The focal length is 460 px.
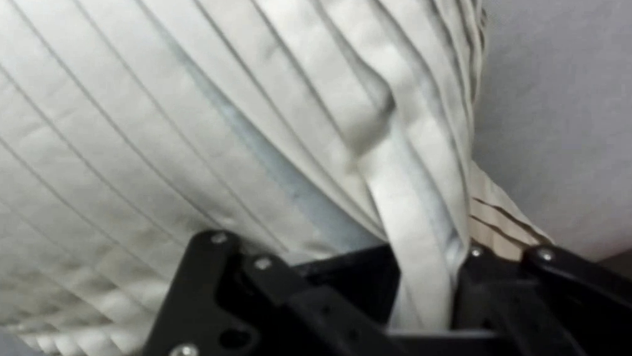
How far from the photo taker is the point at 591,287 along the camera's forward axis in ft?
0.355

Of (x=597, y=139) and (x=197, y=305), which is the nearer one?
(x=197, y=305)

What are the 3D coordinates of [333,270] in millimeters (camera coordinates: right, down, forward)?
(5, 24, 117)

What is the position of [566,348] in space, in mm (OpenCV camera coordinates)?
(44, 30, 82)

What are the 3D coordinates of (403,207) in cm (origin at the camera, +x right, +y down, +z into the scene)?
(2.3, 0.8, 11.9)

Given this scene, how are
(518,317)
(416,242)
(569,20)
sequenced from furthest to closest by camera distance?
(569,20), (416,242), (518,317)

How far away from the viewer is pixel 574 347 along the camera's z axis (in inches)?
3.20

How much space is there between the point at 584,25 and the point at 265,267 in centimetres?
43.2

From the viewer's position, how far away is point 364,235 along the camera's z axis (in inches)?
5.01

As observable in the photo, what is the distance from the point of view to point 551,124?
43.8 centimetres

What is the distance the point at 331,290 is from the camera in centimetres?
9.8

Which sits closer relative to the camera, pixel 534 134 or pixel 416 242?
pixel 416 242

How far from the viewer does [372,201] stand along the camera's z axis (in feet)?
0.400

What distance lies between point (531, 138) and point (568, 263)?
0.353 m

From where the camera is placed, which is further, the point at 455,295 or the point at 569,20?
the point at 569,20

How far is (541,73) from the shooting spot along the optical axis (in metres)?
0.424

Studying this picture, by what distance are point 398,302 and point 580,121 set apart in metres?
0.424

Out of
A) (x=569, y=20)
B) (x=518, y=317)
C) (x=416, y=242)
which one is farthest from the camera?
(x=569, y=20)

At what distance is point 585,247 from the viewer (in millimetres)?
485

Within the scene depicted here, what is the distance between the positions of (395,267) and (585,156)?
0.410m

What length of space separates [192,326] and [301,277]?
2.8cm

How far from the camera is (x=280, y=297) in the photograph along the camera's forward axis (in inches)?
3.99

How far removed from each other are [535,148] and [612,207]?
116mm
